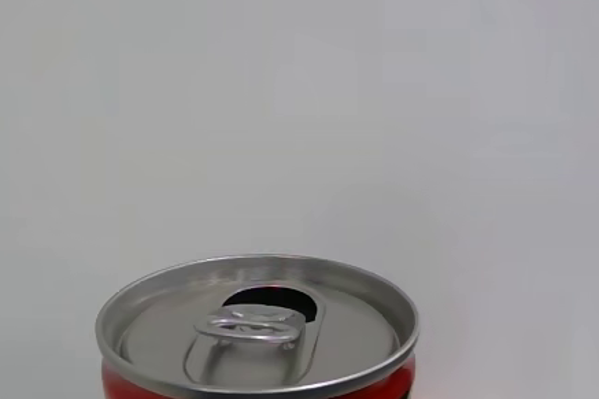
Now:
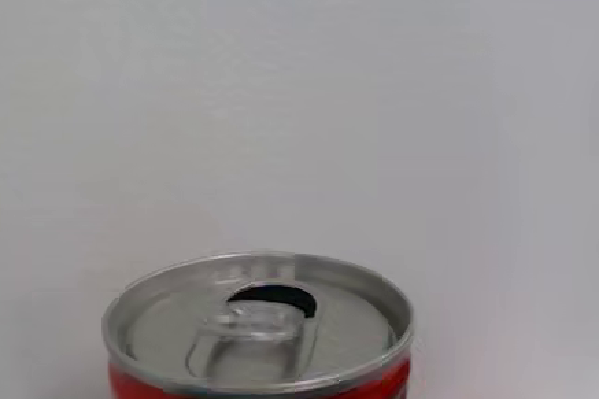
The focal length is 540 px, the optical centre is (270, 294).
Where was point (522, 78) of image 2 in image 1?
[469, 196]
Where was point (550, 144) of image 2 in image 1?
[492, 236]
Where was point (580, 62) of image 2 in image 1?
[508, 190]
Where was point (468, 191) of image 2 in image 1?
[437, 257]
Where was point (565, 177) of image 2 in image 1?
[505, 259]
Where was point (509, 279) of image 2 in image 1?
[469, 320]
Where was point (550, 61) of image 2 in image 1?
[487, 188]
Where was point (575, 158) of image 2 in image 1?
[511, 247]
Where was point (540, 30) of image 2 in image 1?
[479, 171]
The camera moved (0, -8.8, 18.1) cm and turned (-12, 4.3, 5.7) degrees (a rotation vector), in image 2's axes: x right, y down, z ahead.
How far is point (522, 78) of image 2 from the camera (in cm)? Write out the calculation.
In image 1: (469, 196)
Lens distortion: small
Without the rotation = (469, 196) rotated by (12, -4.3, -5.7) degrees = (419, 58)
Shift in x = 419 − 522 = -103 px
Pixels from centre = 419 − 270 = 149 px
Depth = (focal length × move right − pixels from centre × move ahead) / shift = (540 × 0 − 149 × 18.1) / (-103) = (0 − 2696.9) / (-103) = -2696.9 / (-103) = 26.2 cm
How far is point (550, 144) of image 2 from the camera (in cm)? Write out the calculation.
In image 1: (492, 236)
Lens distortion: small
Without the rotation = (492, 236) rotated by (12, -4.3, -5.7) degrees = (443, 100)
Shift in x = 443 − 550 = -107 px
Pixels from centre = 443 − 270 = 173 px
Depth = (focal length × move right − pixels from centre × move ahead) / shift = (540 × 0 − 173 × 18.1) / (-107) = (0 − 3131.3) / (-107) = -3131.3 / (-107) = 29.3 cm
